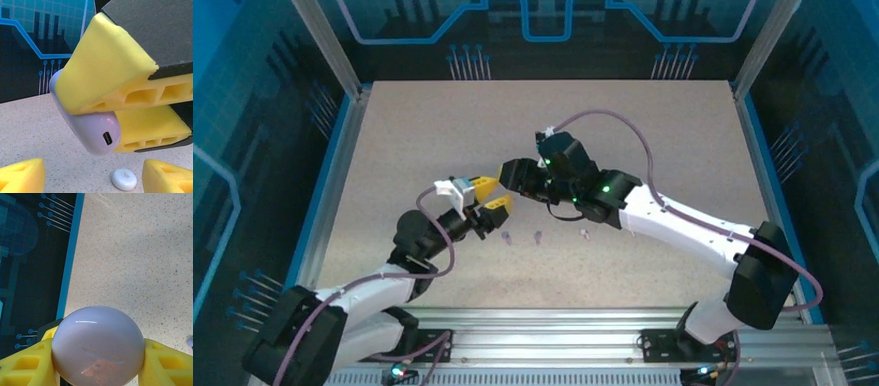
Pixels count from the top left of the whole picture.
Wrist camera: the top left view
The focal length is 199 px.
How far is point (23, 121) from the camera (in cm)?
55.9
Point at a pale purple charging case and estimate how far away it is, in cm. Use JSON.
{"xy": [98, 137], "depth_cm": 8.6}
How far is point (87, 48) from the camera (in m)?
0.074
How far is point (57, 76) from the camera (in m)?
0.087
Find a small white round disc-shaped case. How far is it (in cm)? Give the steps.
Position in the image: (124, 179)
Edges: (110, 179), (136, 179)
Size in pixels = 136 - 110 = 26 px
True size ≈ 5.0 cm
Depth = focal length × true size / size in pixels = 199 × 5.0 / 26 = 38.3 cm
